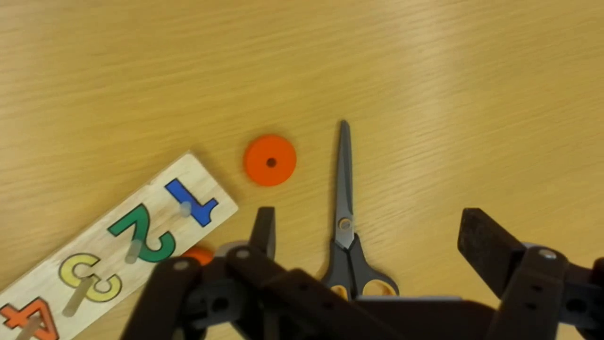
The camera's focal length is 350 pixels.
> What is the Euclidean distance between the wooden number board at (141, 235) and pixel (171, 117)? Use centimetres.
It's about 8 cm.
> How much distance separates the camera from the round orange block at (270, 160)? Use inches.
About 10 in.
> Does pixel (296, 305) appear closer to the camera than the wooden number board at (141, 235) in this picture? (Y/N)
Y
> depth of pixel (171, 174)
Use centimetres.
23 cm, roughly.
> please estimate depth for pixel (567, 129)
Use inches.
12 in.
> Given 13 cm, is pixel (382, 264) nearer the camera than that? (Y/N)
N
